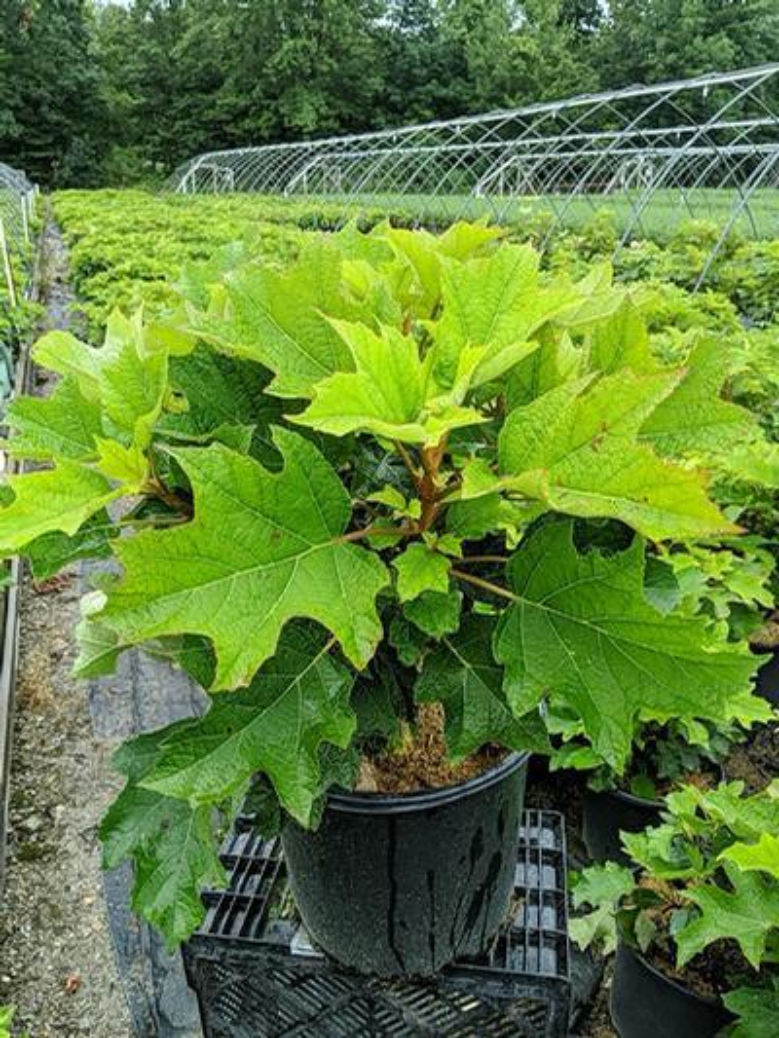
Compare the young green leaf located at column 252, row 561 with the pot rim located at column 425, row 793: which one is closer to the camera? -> the young green leaf
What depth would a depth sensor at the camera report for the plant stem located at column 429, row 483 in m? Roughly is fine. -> ~1.3m
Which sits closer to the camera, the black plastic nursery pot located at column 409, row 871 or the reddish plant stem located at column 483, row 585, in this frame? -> the reddish plant stem
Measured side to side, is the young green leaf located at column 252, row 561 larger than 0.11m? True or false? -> true
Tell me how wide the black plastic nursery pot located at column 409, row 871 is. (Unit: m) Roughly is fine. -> ~0.3m
